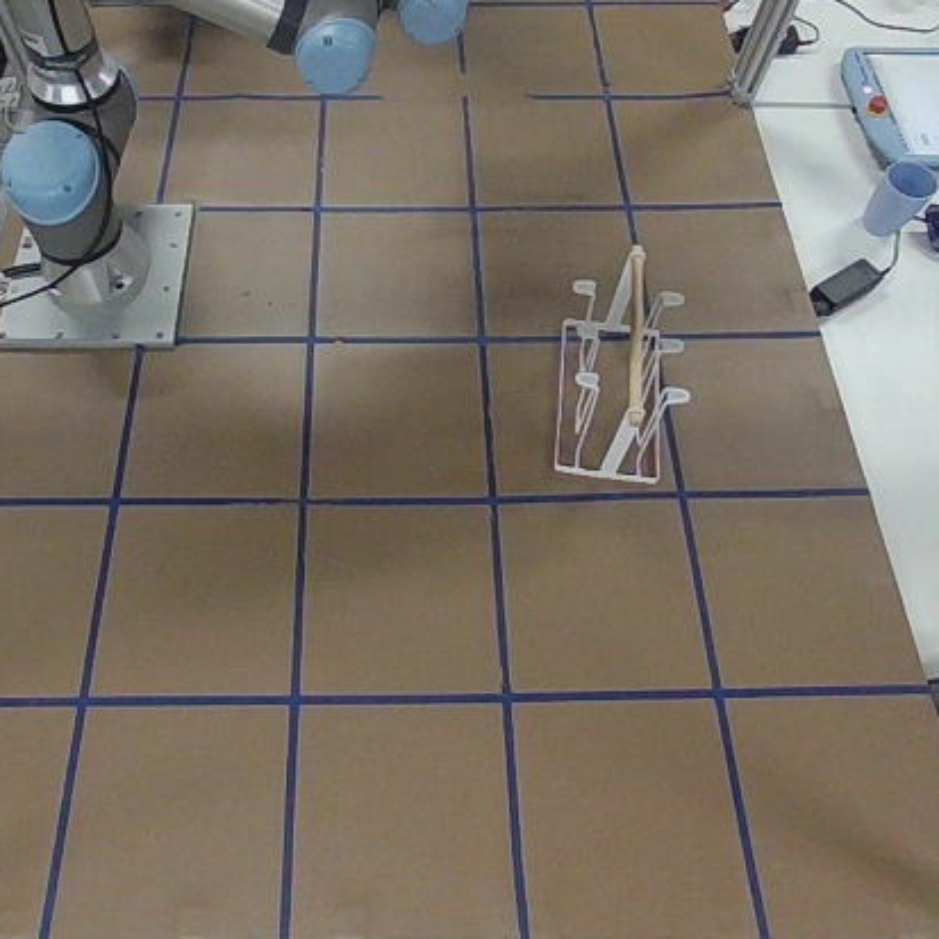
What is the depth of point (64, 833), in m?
0.88
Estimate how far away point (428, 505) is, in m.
1.06
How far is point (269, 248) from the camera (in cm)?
126.0
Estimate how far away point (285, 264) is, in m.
1.25
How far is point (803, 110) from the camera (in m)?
1.50
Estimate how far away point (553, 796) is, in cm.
89.3
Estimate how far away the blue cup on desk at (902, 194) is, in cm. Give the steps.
Real size ~ 12.4 cm
Edge pixels: (884, 230), (920, 159)
Size in the image = sqrt((920 - 884)**2 + (230 - 159)**2) = 80 px
Focal length ~ 840 px
Distance from the camera = focal length * real size / size in the image = 840 * 12.4 / 80 = 130.2 cm
